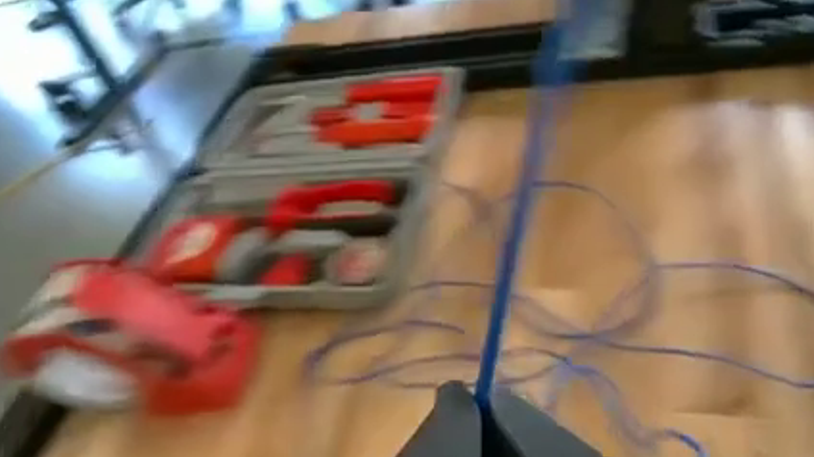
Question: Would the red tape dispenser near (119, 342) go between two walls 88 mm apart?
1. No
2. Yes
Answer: 1. No

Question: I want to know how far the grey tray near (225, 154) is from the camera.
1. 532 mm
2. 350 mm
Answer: 1. 532 mm

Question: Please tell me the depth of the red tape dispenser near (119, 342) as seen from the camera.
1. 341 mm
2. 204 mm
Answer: 1. 341 mm

